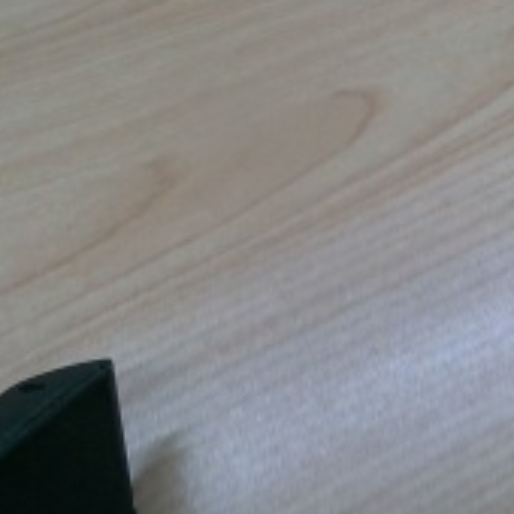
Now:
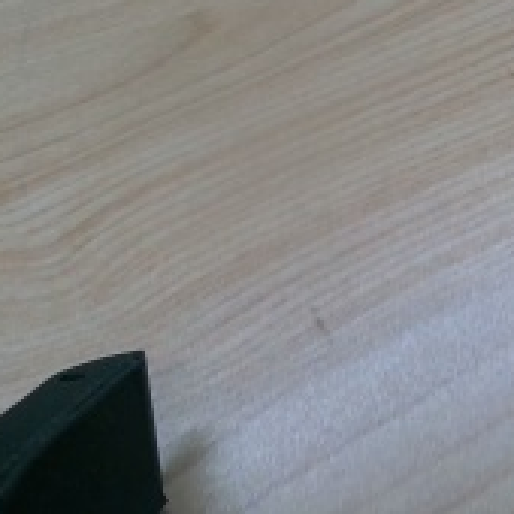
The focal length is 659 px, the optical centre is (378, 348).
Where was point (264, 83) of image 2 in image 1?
[239, 261]
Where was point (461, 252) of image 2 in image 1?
out of view
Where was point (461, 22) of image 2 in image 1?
[479, 177]
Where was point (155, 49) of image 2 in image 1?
[108, 211]
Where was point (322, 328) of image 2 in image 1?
out of view
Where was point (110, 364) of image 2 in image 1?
on the gripper
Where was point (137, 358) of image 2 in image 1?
on the gripper
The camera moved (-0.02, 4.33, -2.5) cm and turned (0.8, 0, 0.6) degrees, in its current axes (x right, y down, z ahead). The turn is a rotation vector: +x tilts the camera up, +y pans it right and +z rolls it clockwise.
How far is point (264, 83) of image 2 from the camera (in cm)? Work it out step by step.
Same point in image 1: (239, 261)
Lens distortion: small
Without the rotation = (239, 261) rotated by (-0.8, 0, -0.6) degrees = (238, 272)
Disparity in y = 272 - 83 = 189 px
Pixels from centre = 272 - 348 = -76 px
Depth = (focal length * move down - pixels from centre * move ahead) / disparity = (659 * 4.33 - (-76) * (-2.5)) / 189 = (2853.47 - 190) / 189 = 2663.47 / 189 = 14.1 cm
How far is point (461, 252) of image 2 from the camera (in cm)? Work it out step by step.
Same point in image 1: out of view, so can't triangulate
Estimated depth ≈ 12.0 cm
